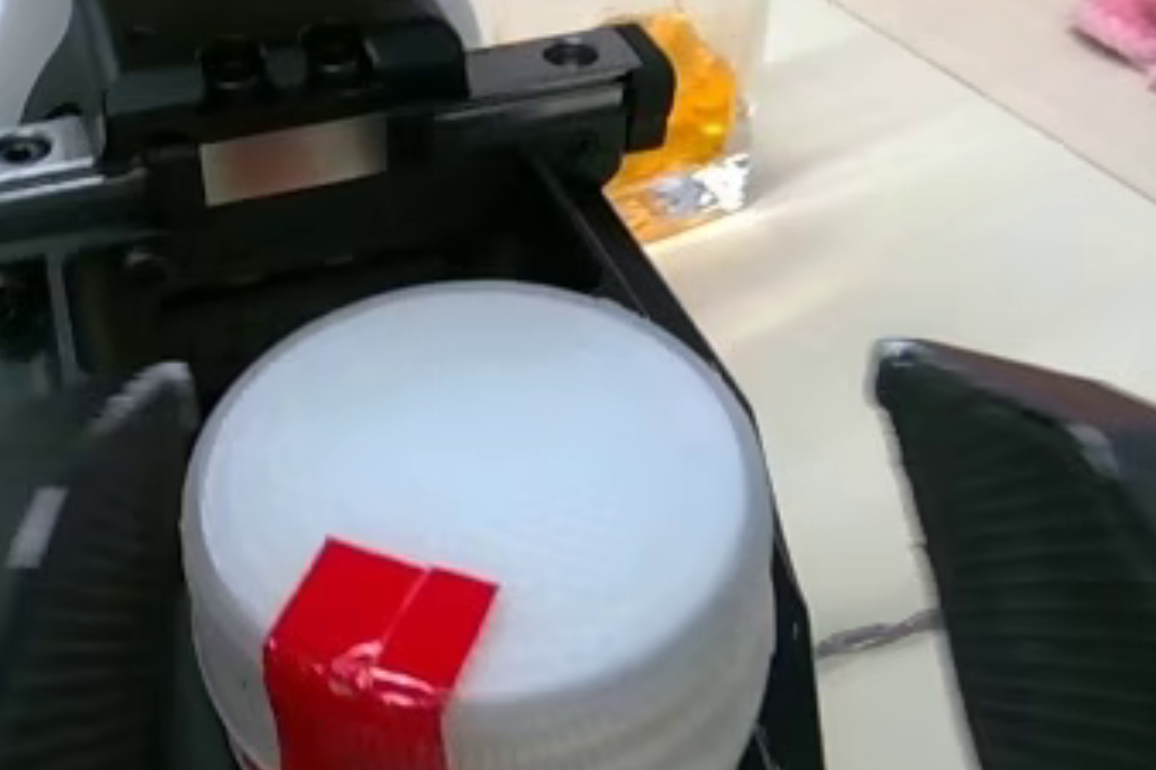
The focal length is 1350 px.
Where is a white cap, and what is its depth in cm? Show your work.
Position in the image: (524, 443)
Edges: (193, 588), (771, 588)
Span in the image = 771 - 193 = 578 px
Actual span ≈ 3.7 cm
Distance from the camera = focal length · actual span / span in the image = 1350 · 3.7 / 578 = 8.6 cm
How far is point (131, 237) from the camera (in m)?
0.137
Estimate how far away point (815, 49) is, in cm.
51.2
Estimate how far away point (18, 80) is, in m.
0.153
